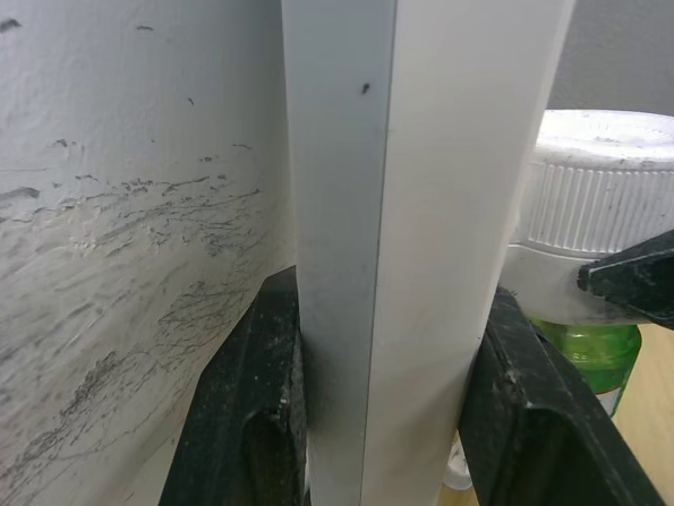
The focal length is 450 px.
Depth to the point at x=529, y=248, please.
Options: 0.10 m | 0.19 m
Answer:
0.10 m
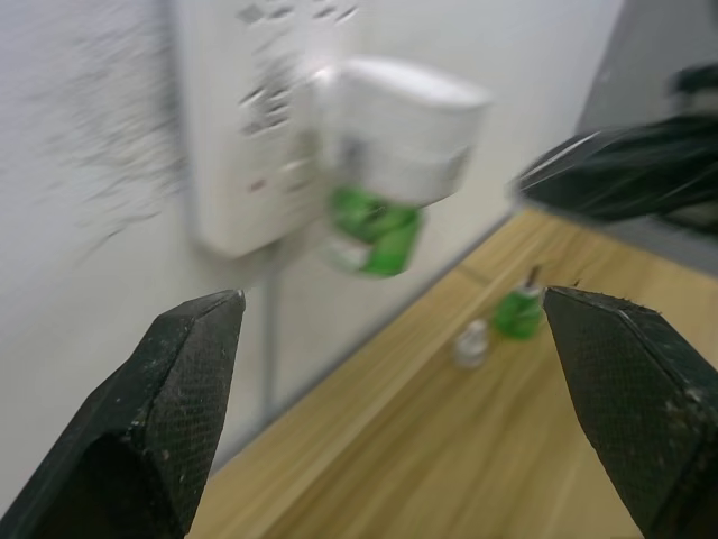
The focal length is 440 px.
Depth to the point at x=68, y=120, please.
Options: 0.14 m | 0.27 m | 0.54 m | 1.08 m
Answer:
0.14 m
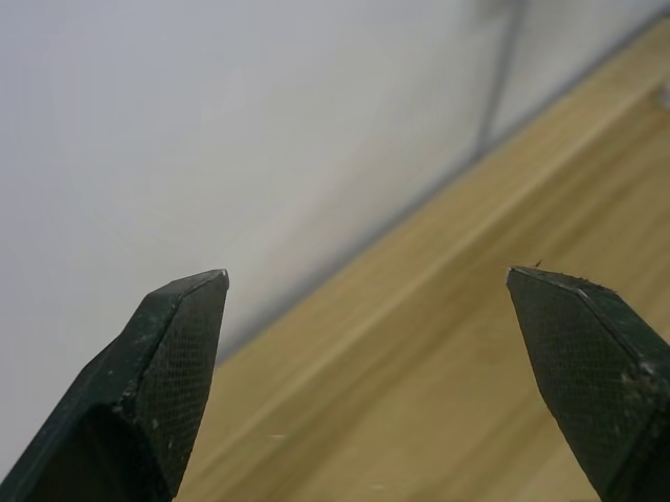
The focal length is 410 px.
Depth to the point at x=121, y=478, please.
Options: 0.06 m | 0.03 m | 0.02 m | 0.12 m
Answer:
0.06 m
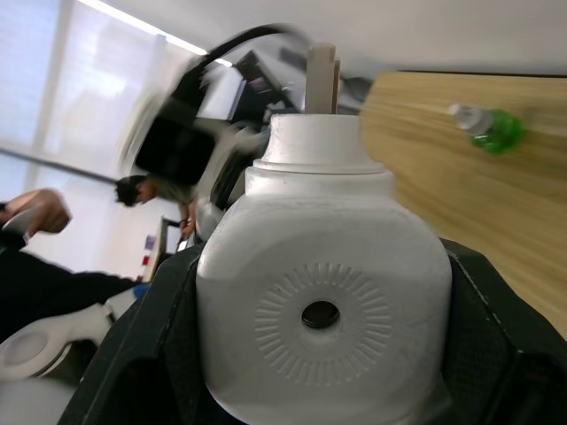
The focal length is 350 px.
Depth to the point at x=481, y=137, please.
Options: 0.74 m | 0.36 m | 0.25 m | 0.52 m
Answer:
0.36 m
